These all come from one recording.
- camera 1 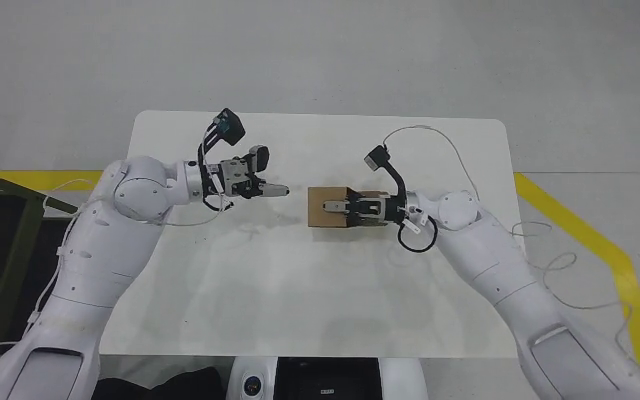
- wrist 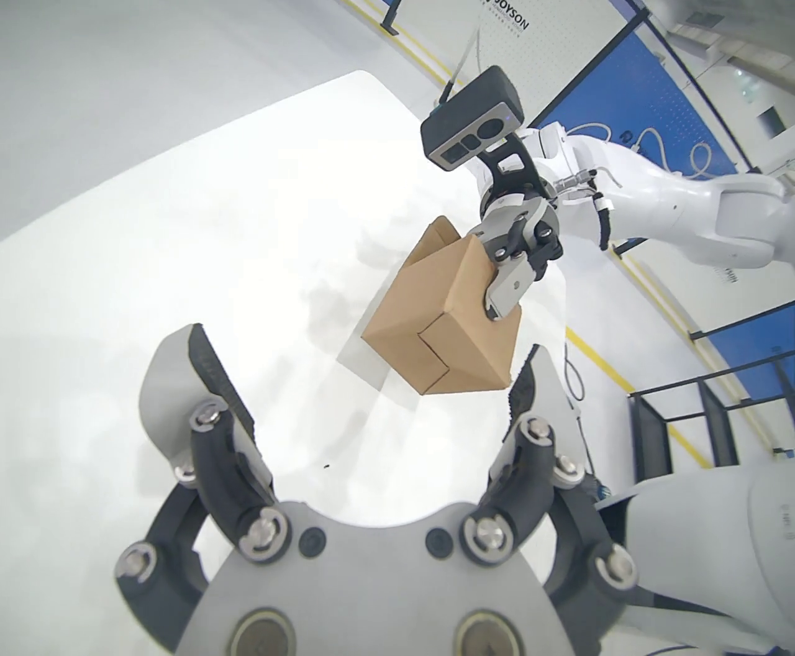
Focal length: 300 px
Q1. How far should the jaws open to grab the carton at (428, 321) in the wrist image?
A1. ~105 mm

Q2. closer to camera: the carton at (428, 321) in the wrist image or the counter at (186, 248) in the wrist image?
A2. the carton

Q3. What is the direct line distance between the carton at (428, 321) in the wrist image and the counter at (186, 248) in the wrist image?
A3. ~216 mm

